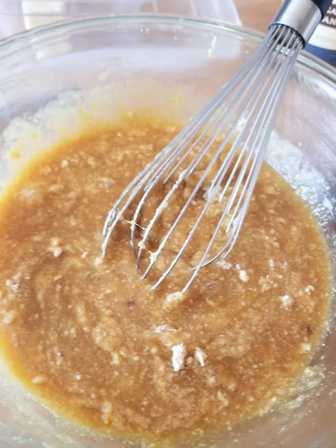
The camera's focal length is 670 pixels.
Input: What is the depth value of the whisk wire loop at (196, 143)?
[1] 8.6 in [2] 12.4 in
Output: [2] 12.4 in
